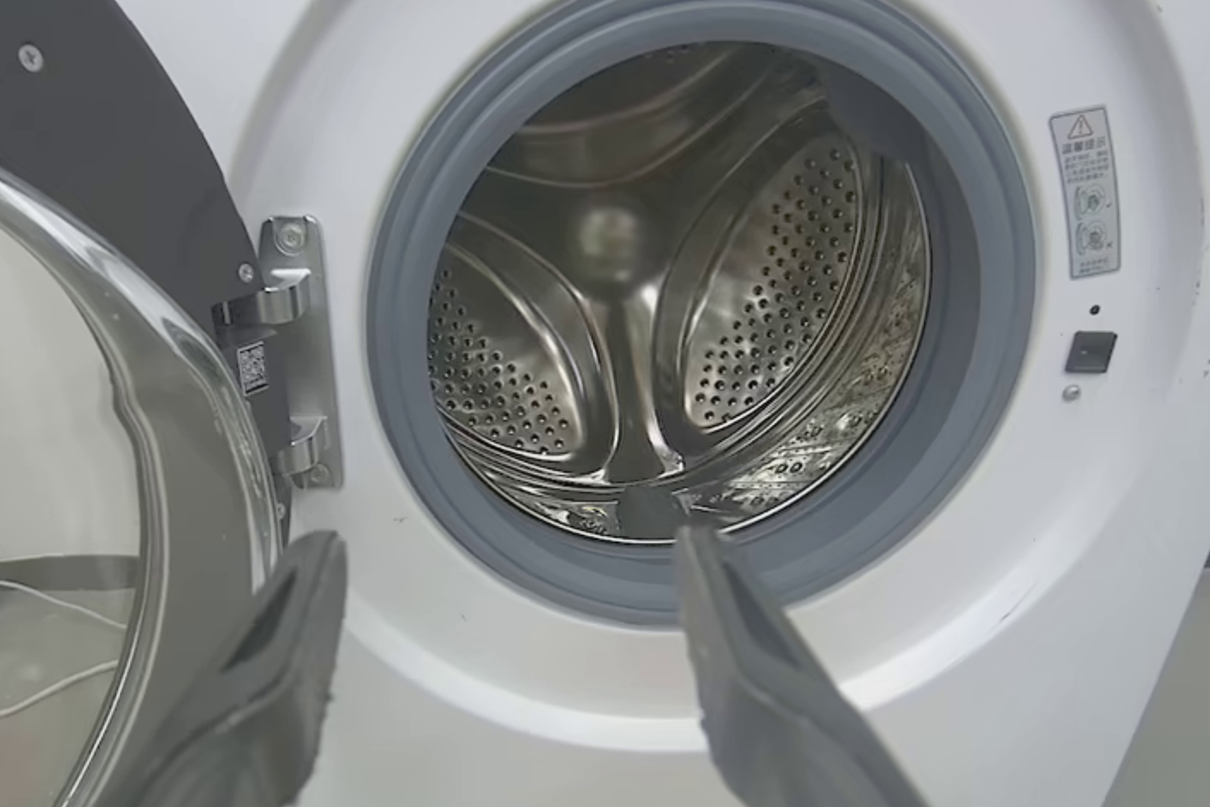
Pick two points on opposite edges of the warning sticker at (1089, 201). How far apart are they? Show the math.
Real size ≈ 8.1 cm
Edges: (1078, 109), (1099, 272)
Apparent size = √((1099 − 1078)² + (272 − 109)²) = 164 px
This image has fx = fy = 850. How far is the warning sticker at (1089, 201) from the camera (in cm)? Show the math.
Depth = focal length × real size / apparent size = 850 × 8.1 / 164 = 42.0 cm
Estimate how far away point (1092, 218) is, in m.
0.407
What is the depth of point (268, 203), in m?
0.400
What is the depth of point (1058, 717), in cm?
52.5
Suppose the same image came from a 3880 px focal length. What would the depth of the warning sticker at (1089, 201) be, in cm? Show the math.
Depth = focal length × real size / apparent size = 3880 × 8.1 / 164 = 191.6 cm
